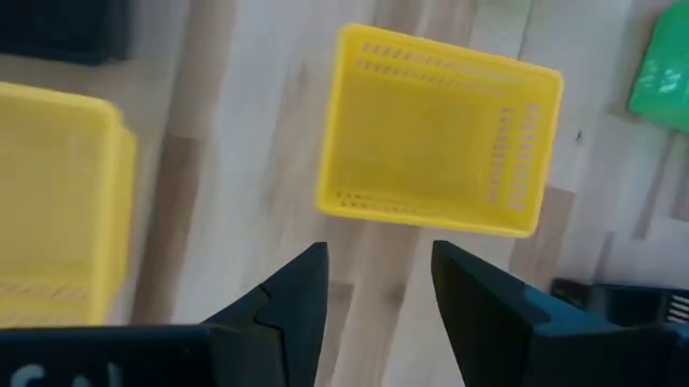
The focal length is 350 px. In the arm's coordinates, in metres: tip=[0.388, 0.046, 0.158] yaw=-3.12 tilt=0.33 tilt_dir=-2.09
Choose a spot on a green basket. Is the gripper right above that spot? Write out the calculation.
Green basket: pixel (659, 100)
Where the gripper would land: (334, 216)
Gap right in the picture ~ 0.273 m
Gap up in the picture ~ 0.087 m
Picture right, in the arm's axes = (cos(yaw), sin(yaw)) = (cos(-3.12), sin(-3.12)) = (-1.000, -0.022)
Picture up, in the arm's axes = (-sin(yaw), cos(yaw)) = (0.022, -1.000)
Move = gap right * picture right + gap up * picture up = 0.273 * (-1.000, -0.022) + 0.087 * (0.022, -1.000) = (-0.271, -0.093) m
New position = tip + move = (0.388, 0.046) + (-0.271, -0.093) = (0.117, -0.047) m
Distance to move = sqrt((-0.271)**2 + (-0.093)**2) = 0.287 m
Lined up (within 0.02 m)? 0.287 >= 0.02, so no
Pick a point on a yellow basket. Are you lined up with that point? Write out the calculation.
Yellow basket: pixel (444, 112)
Where the gripper would land: (334, 216)
Gap right in the picture ~ 0.096 m
Gap up in the picture ~ 0.076 m
Picture right, in the arm's axes = (cos(yaw), sin(yaw)) = (cos(-3.12), sin(-3.12)) = (-1.000, -0.022)
Picture up, in the arm's axes = (-sin(yaw), cos(yaw)) = (0.022, -1.000)
Move = gap right * picture right + gap up * picture up = 0.096 * (-1.000, -0.022) + 0.076 * (0.022, -1.000) = (-0.094, -0.078) m
New position = tip + move = (0.388, 0.046) + (-0.094, -0.078) = (0.294, -0.032) m
Distance to move = sqrt((-0.094)**2 + (-0.078)**2) = 0.122 m
Lined up (within 0.02 m)? 0.122 >= 0.02, so no
